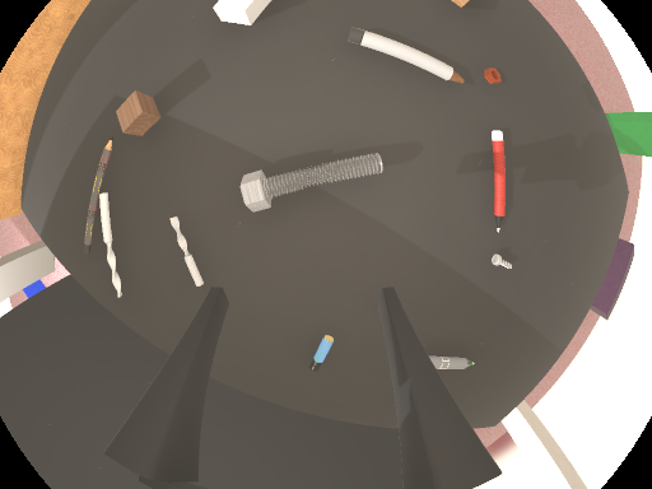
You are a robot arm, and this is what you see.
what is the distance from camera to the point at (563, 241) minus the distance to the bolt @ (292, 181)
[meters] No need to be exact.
0.05 metres.
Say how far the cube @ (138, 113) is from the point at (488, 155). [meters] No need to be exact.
0.31 metres.
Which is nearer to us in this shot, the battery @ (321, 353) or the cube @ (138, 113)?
The cube.
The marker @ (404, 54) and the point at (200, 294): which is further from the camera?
The point at (200, 294).
